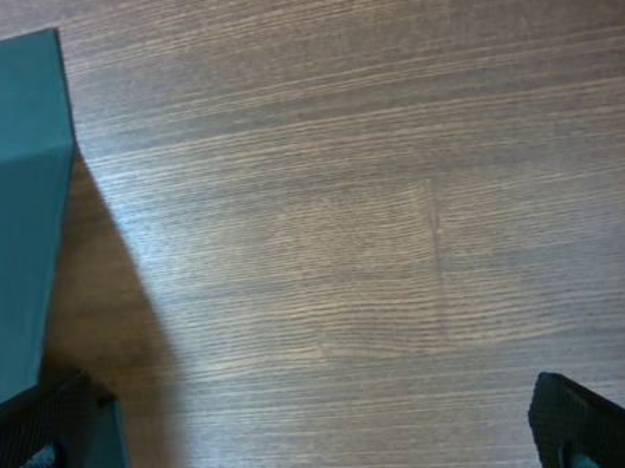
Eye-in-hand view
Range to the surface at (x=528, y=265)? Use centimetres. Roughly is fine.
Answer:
Around 26 centimetres
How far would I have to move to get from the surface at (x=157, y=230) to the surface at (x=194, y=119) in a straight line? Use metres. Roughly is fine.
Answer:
Around 0.07 metres
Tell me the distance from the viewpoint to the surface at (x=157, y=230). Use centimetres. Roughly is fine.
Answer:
Around 29 centimetres
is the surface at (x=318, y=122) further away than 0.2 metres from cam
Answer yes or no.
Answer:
Yes
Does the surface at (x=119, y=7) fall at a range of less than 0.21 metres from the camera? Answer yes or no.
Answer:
No
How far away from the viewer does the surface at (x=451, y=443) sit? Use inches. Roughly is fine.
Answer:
Around 11 inches
